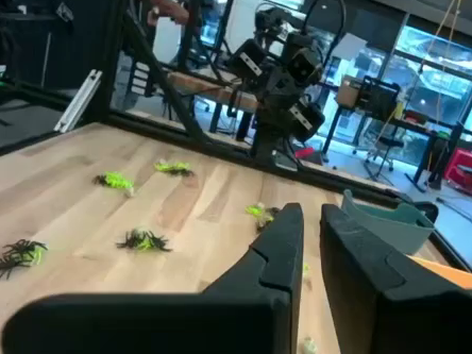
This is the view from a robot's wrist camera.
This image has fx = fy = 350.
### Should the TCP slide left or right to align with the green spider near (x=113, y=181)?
Left.

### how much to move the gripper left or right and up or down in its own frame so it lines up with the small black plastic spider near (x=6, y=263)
Left 25.0 centimetres and down 12.8 centimetres.

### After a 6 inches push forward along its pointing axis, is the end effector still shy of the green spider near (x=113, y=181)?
Yes.

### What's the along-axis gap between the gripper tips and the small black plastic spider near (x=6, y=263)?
Approx. 14.8 centimetres.

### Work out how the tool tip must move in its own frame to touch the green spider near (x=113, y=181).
Left 24.6 centimetres, down 13.3 centimetres and forward 33.5 centimetres.

